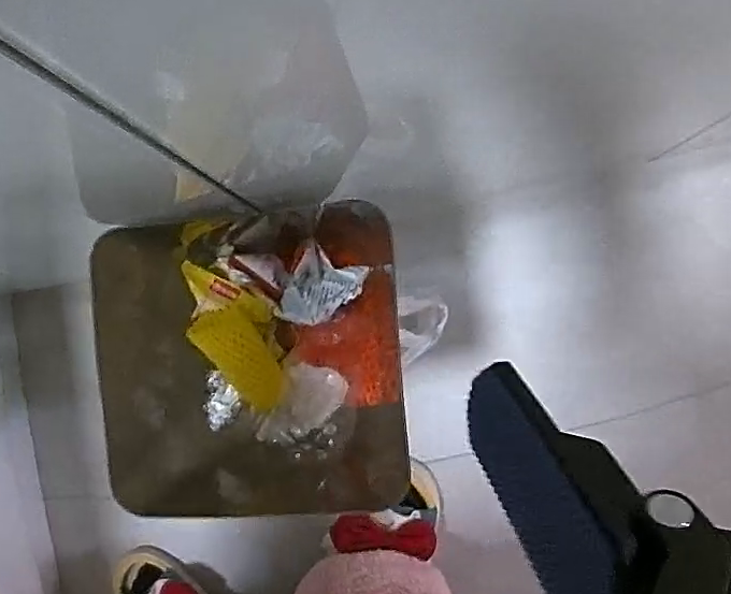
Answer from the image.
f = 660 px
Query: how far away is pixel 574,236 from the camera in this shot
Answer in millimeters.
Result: It's roughly 733 mm from the lens.
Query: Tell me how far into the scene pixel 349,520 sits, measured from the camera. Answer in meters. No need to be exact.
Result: About 0.71 m.
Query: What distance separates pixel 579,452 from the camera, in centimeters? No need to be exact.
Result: Roughly 9 cm.
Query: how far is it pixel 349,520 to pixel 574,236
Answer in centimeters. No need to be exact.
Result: Close to 40 cm.
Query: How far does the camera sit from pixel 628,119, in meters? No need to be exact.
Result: Its depth is about 0.41 m.
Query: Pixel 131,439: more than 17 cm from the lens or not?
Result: Yes.
